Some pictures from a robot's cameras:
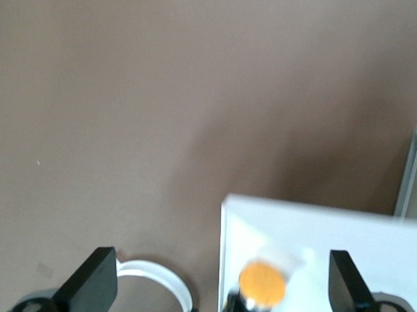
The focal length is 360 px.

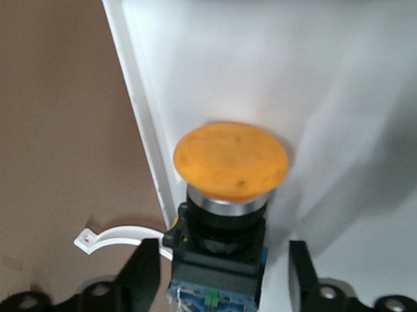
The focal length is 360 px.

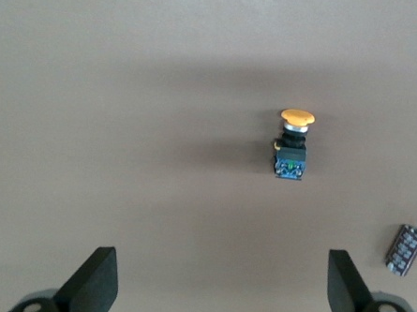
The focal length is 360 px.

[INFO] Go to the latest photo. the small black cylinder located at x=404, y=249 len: 0.066 meters
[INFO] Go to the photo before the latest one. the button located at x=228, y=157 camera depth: 0.129 meters
